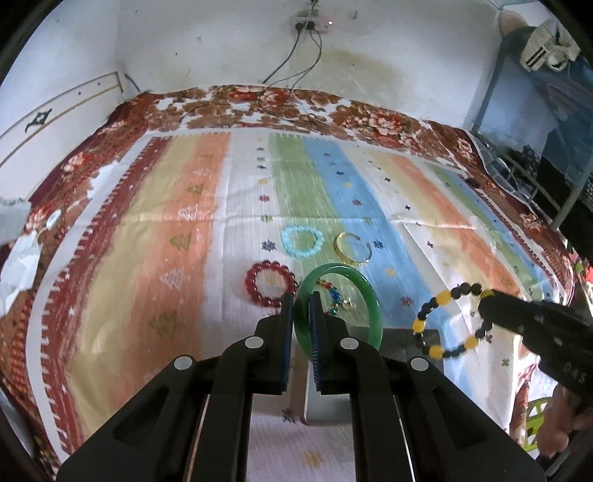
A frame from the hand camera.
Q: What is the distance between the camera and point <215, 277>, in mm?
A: About 282mm from the camera.
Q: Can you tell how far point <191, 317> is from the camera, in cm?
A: Close to 23.1cm.
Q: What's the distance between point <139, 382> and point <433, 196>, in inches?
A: Just about 29.9in.
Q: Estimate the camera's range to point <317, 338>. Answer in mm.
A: It's 84mm away.
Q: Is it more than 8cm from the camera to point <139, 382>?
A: Yep
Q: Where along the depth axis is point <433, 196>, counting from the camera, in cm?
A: It's 58.4cm away.
